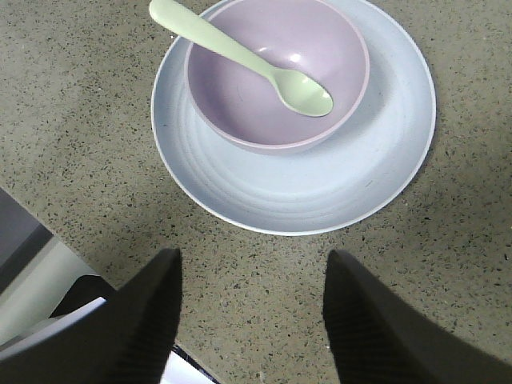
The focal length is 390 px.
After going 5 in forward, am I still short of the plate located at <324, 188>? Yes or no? Yes
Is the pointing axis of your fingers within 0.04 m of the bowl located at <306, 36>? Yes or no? No
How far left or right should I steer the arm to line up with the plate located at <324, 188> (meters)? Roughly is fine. Right: 0.06 m
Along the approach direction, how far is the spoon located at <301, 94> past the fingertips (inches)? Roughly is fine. Around 9 in
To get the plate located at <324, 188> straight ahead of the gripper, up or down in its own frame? Down
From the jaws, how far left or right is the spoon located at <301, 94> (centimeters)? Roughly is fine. Right: 4 cm
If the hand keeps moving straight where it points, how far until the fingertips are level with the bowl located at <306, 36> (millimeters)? Around 247 mm
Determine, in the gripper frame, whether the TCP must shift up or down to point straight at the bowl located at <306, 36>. Up
